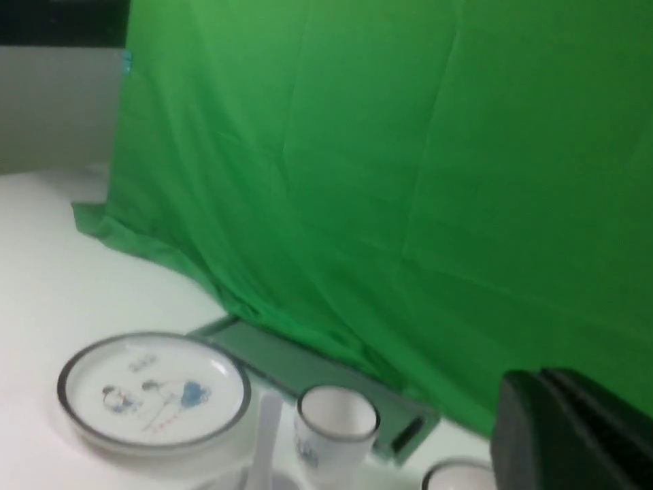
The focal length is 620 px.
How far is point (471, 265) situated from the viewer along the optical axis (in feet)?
2.172

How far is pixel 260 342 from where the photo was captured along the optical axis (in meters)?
0.759

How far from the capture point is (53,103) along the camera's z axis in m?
1.436

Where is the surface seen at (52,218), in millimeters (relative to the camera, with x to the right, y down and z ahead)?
(-426, -42, 958)

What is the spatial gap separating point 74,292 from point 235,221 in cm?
22.3

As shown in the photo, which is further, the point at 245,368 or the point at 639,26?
the point at 245,368

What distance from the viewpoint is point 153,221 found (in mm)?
919

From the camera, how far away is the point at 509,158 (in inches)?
24.33

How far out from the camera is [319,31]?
70.9cm

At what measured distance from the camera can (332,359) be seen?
2.483 feet

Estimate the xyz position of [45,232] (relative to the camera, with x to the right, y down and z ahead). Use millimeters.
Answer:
(-415, -19, 910)

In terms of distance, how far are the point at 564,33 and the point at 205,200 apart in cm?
49.0

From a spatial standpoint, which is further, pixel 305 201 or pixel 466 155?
pixel 305 201

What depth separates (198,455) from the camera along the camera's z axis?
573 mm

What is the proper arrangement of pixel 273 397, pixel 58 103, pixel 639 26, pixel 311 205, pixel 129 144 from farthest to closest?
pixel 58 103
pixel 129 144
pixel 311 205
pixel 639 26
pixel 273 397

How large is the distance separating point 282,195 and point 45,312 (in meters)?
0.316

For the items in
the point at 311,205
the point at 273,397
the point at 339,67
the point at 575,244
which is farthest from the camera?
the point at 311,205

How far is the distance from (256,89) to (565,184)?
1.266 feet

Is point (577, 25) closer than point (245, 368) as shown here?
Yes

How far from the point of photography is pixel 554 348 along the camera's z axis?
2.075 ft

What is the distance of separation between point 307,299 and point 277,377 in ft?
0.390

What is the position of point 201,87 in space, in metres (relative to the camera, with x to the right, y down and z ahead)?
(-0.165, -0.208, 0.818)

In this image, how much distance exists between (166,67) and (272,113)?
18.8 cm
